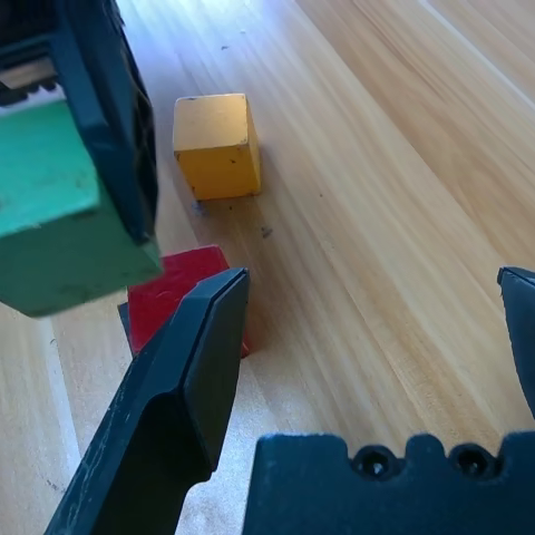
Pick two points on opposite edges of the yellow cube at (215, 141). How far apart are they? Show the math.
True size ≈ 5.6 cm
Edges: (210, 94), (221, 198)
Size in pixels = √((221 - 210)² + (198 - 94)²) = 105 px
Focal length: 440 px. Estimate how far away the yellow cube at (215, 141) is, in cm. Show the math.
Distance = focal length · true size / size in pixels = 440 · 5.6 / 105 = 23.5 cm
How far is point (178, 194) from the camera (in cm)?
25.9
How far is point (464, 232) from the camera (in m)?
0.241
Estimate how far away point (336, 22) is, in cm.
33.6
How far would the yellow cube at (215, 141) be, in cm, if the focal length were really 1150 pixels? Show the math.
Distance = focal length · true size / size in pixels = 1150 · 5.6 / 105 = 61.3 cm
